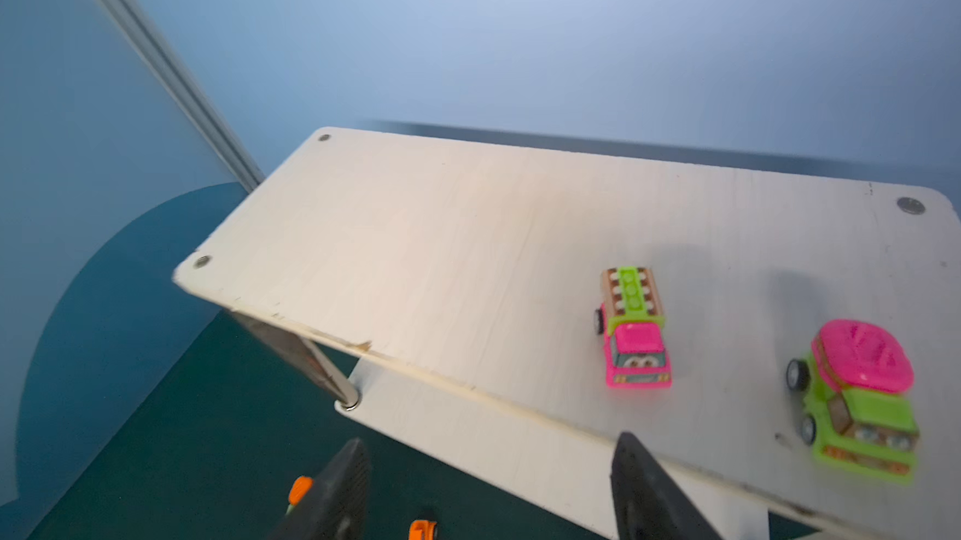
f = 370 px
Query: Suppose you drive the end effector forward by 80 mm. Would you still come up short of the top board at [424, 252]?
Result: Yep.
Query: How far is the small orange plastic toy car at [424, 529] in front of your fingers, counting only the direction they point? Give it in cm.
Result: Approximately 18.8 cm.
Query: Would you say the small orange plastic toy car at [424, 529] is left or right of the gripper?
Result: Left.
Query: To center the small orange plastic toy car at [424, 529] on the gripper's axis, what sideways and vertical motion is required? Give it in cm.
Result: Left 6.2 cm, down 38.7 cm.
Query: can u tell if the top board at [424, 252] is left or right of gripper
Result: Left.
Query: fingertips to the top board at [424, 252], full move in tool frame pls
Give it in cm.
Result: Left 3.5 cm, down 3.0 cm, forward 16.8 cm.
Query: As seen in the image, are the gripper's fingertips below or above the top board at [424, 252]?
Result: Below.
